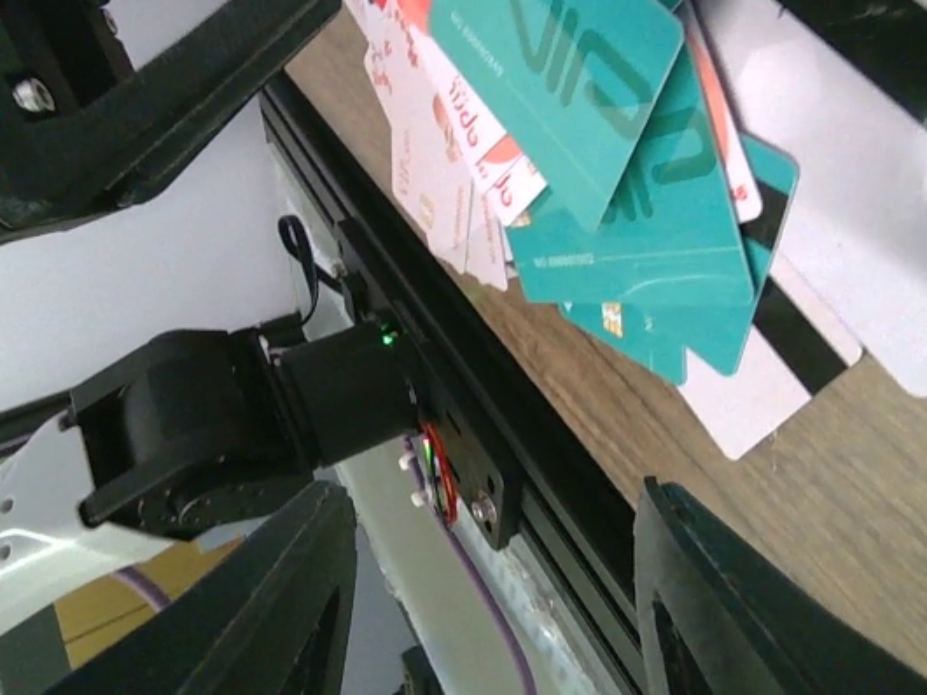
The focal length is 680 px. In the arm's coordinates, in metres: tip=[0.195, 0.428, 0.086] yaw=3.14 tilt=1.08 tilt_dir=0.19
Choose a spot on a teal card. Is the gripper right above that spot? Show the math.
Teal card: at (567, 48)
Spot straight below the gripper: (841, 358)
Error right in the image: about -0.072 m
Error up in the image: about 0.039 m
Image right, in the arm's axes = (cos(yaw), sin(yaw)) = (cos(3.14), sin(3.14)) = (-1.000, 0.002)
Image up, in the arm's axes = (-sin(yaw), cos(yaw)) = (-0.002, -1.000)
Move = error right * image right + error up * image up = -0.072 * (-1.000, 0.002) + 0.039 * (-0.002, -1.000) = (0.072, -0.039) m
New position = tip + move = (0.195, 0.428) + (0.072, -0.039) = (0.267, 0.389) m
Length of the move = sqrt(0.072^2 + (-0.039)^2) = 0.082 m
Lined up (within 0.02 m)? 0.082 >= 0.02, so no
